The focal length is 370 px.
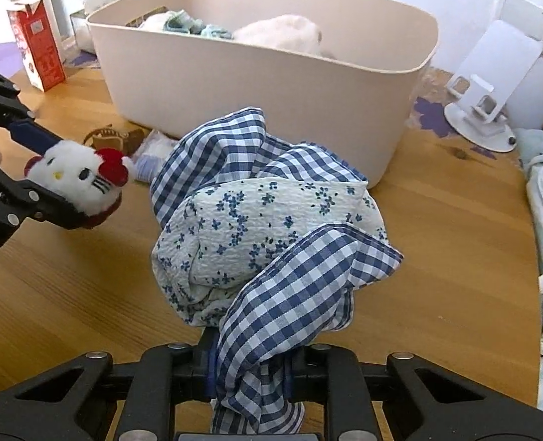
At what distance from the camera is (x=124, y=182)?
0.222 metres

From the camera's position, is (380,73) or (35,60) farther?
(35,60)

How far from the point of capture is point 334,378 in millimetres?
79

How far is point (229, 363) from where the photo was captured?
9.6 cm

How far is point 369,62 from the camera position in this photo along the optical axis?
0.374 metres

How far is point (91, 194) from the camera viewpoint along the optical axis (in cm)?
20.6

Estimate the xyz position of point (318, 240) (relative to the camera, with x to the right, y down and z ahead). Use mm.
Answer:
(13, 6, 103)

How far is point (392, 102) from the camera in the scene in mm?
216

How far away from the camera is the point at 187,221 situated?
0.113m

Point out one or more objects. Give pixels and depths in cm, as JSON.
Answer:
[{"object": "red carton", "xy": [36, 40], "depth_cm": 36.8}, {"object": "white phone stand", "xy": [491, 90], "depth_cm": 31.9}, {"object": "beige basket", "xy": [267, 79], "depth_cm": 22.9}]

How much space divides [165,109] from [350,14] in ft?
0.734

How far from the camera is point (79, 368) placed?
7.6 centimetres

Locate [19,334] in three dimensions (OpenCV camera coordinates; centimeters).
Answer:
(-17.3, 7.6, 20.3)

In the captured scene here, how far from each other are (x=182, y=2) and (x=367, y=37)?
0.730 ft

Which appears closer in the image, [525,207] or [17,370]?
[17,370]

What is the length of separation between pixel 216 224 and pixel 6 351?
20.3cm

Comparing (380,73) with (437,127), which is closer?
(380,73)

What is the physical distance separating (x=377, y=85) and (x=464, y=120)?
0.249 metres
